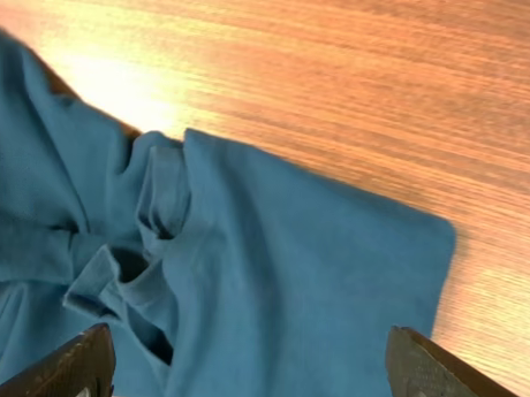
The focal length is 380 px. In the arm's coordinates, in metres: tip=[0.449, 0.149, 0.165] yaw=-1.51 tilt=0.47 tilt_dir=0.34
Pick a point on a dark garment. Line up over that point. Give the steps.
Dark garment: pixel (250, 268)
Going straight down, the gripper lands at: (293, 262)
Error right in the picture ≈ -0.028 m
Error up in the picture ≈ -0.004 m
Picture right, in the arm's axes = (cos(yaw), sin(yaw)) = (cos(-1.51), sin(-1.51)) = (0.061, -0.998)
Picture up, in the arm's axes = (-sin(yaw), cos(yaw)) = (0.998, 0.061)
Move = error right × picture right + error up × picture up = -0.028 × (0.061, -0.998) + (-0.004) × (0.998, 0.061) = (-0.006, 0.028) m
Goal = tip + move = (0.449, 0.149) + (-0.006, 0.028) = (0.443, 0.177) m
Length of the move = √((-0.006)² + 0.028²) = 0.029 m
Lined up to begin with (within 0.02 m)? 0.029 ≥ 0.02, so no
